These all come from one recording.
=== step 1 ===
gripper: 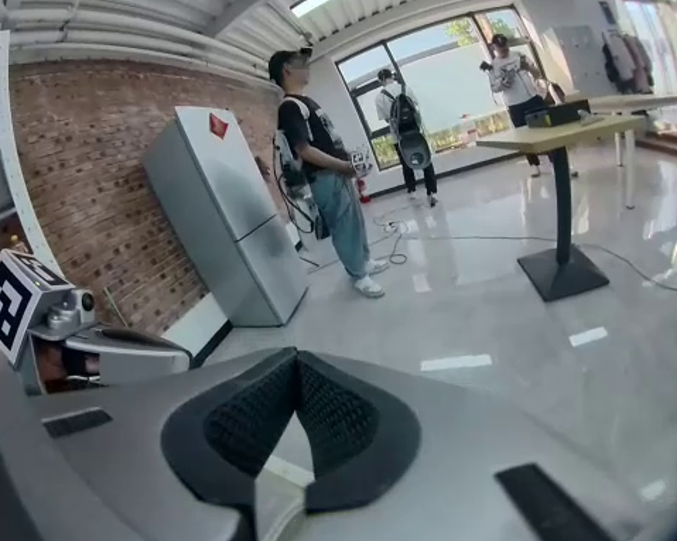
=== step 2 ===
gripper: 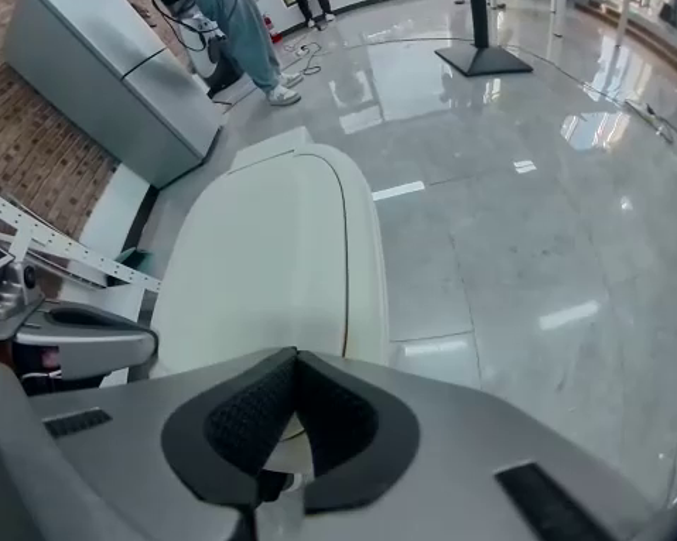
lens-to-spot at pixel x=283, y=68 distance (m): 1.28
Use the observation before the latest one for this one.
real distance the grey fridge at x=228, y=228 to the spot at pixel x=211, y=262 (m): 0.34
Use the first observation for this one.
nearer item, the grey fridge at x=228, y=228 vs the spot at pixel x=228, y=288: grey fridge at x=228, y=228
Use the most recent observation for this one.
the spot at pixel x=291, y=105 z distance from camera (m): 0.97
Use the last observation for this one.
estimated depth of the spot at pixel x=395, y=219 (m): 0.57
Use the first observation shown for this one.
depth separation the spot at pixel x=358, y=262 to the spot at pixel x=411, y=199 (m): 1.42
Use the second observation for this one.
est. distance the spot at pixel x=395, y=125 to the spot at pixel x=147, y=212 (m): 1.55
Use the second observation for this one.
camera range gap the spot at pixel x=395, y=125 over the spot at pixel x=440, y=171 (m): 0.11
